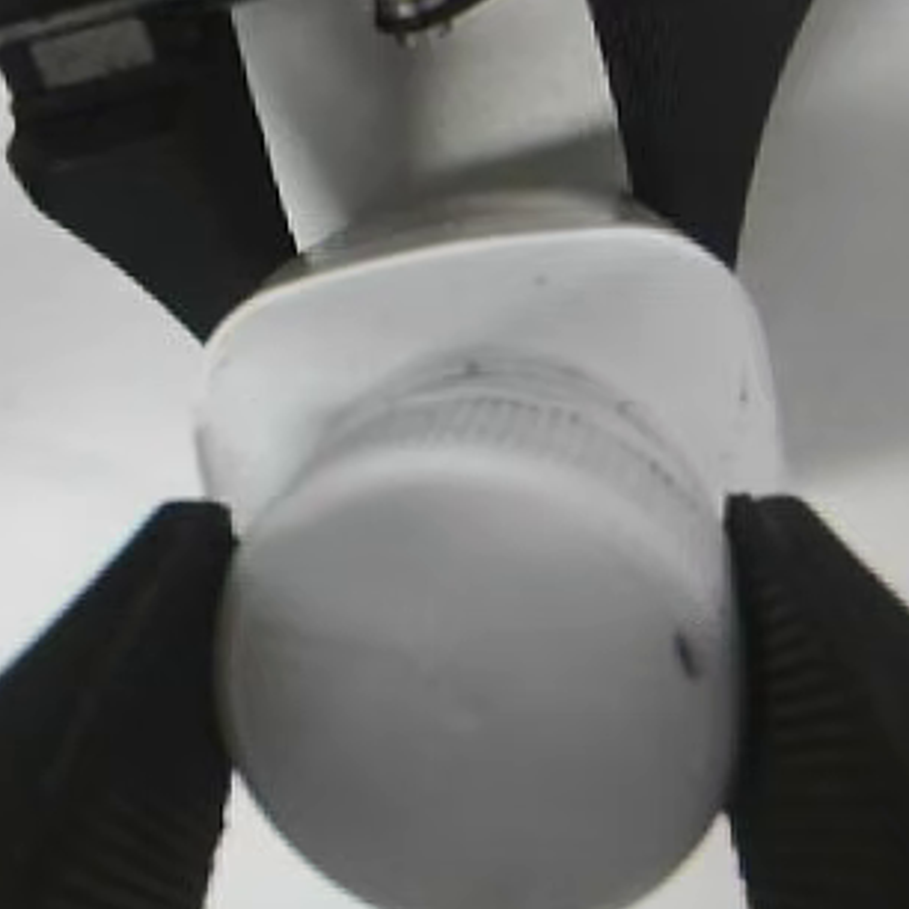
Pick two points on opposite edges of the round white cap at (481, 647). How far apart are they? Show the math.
Actual span ≈ 3.4 cm
Edges: (221, 647), (735, 647)
Span in pixels = 735 - 221 = 514 px
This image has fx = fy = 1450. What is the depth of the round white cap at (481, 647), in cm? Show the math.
Depth = focal length × actual span / span in pixels = 1450 × 3.4 / 514 = 9.6 cm
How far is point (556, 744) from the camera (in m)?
0.095
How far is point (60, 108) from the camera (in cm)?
16.3
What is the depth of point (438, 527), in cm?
9.3
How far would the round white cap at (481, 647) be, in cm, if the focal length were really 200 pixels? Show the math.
Depth = focal length × actual span / span in pixels = 200 × 3.4 / 514 = 1.3 cm
